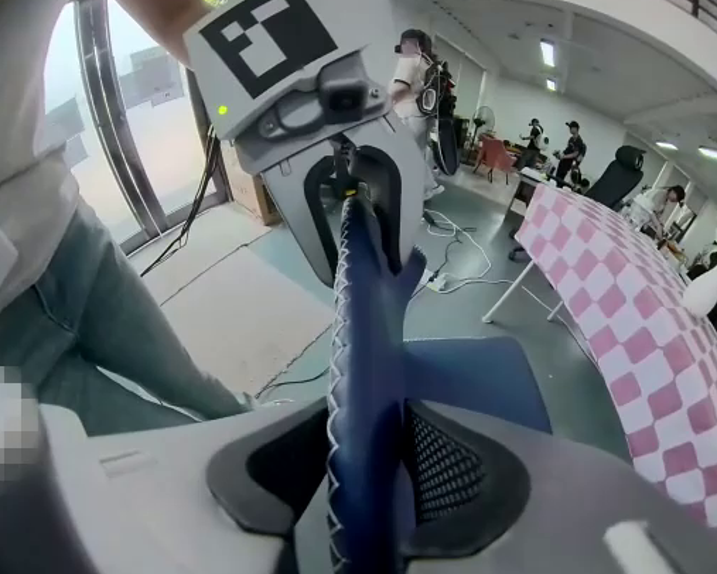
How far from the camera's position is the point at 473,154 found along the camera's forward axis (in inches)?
152.56

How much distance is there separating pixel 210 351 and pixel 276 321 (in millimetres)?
377

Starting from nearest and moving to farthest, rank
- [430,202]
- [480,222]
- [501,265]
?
1. [501,265]
2. [480,222]
3. [430,202]

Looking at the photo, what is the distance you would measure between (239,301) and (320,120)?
48.98 inches

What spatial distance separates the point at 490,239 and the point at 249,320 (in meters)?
1.95

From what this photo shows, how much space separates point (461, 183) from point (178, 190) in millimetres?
3614

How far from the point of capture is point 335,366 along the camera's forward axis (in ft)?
0.28

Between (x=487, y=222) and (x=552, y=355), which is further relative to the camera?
(x=487, y=222)

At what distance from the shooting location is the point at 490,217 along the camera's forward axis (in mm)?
2041

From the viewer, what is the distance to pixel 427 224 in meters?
1.80

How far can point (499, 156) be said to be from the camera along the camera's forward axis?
132.55 inches

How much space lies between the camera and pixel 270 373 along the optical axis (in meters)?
0.87

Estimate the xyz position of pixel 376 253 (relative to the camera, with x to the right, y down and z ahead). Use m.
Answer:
(0.013, -0.024, 0.154)

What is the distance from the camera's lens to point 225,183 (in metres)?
2.00

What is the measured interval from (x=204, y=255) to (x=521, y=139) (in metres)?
6.53

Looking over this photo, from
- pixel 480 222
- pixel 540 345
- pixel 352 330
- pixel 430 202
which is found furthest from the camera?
pixel 430 202

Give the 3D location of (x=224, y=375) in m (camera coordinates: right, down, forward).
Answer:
(-0.624, 0.400, 0.849)

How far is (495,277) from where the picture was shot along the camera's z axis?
1.33 metres

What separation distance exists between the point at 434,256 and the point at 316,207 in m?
1.46

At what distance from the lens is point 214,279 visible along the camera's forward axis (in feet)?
4.20

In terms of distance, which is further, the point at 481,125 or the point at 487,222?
the point at 481,125

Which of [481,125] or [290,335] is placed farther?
[481,125]

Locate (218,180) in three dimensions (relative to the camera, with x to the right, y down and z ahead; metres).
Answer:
(-1.503, -1.158, 1.954)
